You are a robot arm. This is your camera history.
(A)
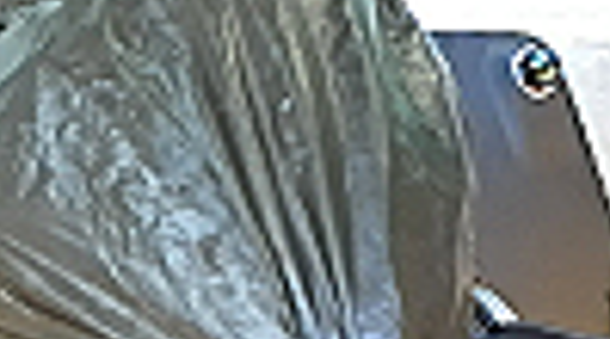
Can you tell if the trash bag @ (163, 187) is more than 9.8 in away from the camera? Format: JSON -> {"answer": false}
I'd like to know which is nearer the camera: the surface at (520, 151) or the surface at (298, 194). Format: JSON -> {"answer": "surface at (298, 194)"}
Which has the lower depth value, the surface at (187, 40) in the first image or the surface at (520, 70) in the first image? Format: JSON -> {"answer": "surface at (187, 40) in the first image"}
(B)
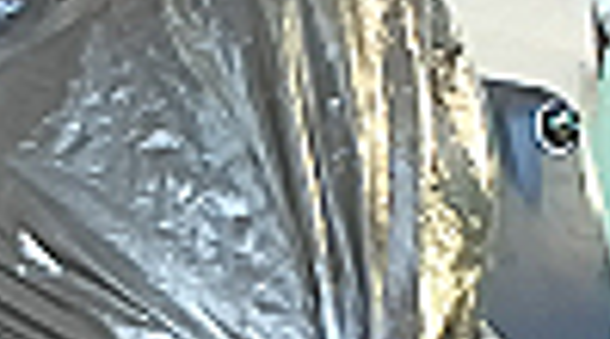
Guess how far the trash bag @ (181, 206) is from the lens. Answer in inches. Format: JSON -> {"answer_in": 5.0}
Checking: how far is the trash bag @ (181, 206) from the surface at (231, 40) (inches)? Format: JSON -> {"answer_in": 1.8}
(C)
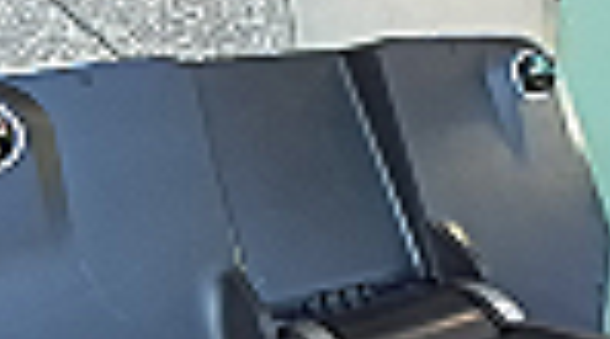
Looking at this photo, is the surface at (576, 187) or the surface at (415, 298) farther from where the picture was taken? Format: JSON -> {"answer": "surface at (576, 187)"}
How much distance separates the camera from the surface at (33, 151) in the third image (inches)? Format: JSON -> {"answer_in": 16.2}
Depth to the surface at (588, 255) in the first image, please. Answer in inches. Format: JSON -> {"answer_in": 23.8}
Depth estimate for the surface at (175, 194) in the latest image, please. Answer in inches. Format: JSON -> {"answer_in": 17.8}
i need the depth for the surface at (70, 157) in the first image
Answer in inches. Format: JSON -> {"answer_in": 6.1}
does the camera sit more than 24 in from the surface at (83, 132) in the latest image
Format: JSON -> {"answer": false}
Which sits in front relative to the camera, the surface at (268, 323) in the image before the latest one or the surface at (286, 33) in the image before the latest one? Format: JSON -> {"answer": "surface at (268, 323) in the image before the latest one"}
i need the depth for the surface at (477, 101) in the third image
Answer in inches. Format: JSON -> {"answer_in": 24.8}
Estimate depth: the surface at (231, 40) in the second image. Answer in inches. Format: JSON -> {"answer_in": 5.6}
